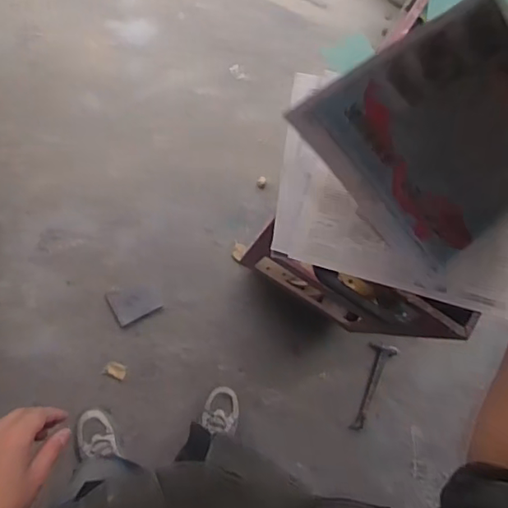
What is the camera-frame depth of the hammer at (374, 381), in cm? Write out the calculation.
Edge pixels: (379, 343), (359, 430)
Physical size across the line of sight ~ 24.5 cm
Size in the image = sqrt((379 - 359)**2 + (430 - 343)**2) = 89 px
Focal length ~ 580 px
Distance from the camera = focal length * physical size / size in the image = 580 * 24.5 / 89 = 159.7 cm
